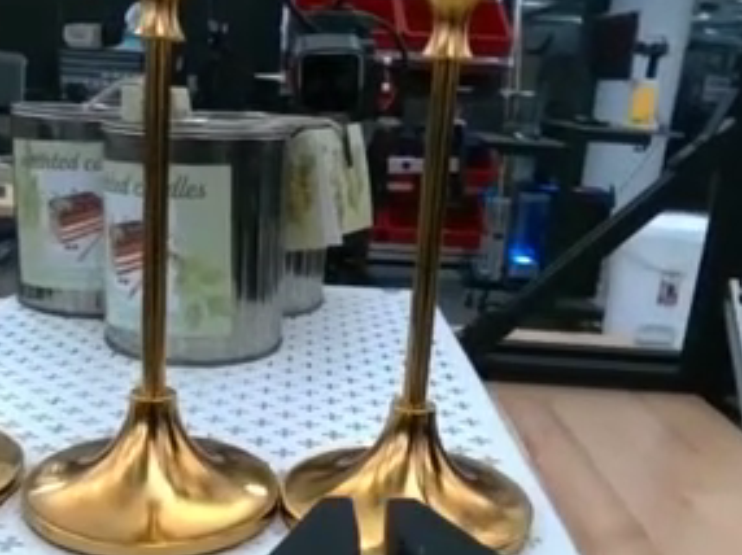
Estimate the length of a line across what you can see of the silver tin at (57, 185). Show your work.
True span ≈ 9.2 cm
Opposite edges: (53, 311), (61, 104)
Span in the image = √((61 − 53)² + (311 − 104)²) = 207 px
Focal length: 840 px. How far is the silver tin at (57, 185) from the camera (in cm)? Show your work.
Depth = focal length × true span / span in the image = 840 × 9.2 / 207 = 37.3 cm
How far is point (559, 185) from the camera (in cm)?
350.7
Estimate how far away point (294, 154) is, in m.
0.356
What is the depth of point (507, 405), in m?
0.708
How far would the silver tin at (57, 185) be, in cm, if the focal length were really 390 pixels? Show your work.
Depth = focal length × true span / span in the image = 390 × 9.2 / 207 = 17.3 cm
